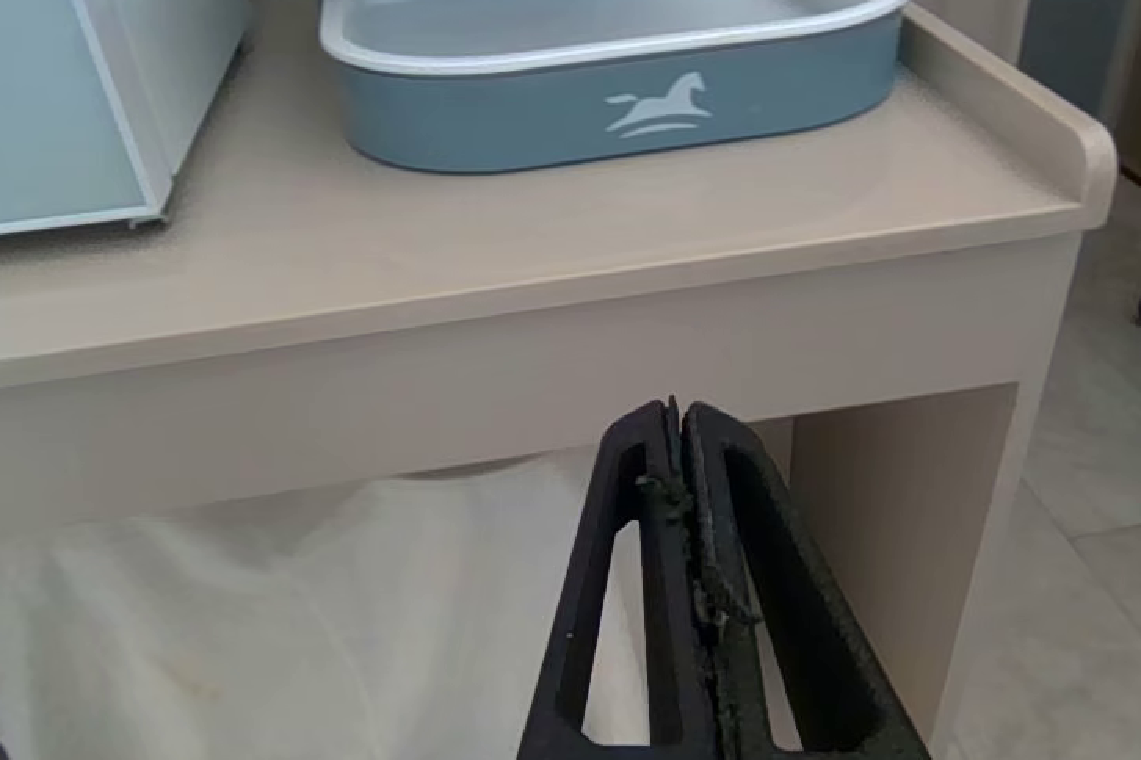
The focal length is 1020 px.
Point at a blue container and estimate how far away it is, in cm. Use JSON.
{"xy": [608, 2], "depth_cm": 75.2}
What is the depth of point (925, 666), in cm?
74.8
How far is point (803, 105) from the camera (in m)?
0.559
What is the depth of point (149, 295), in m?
0.474
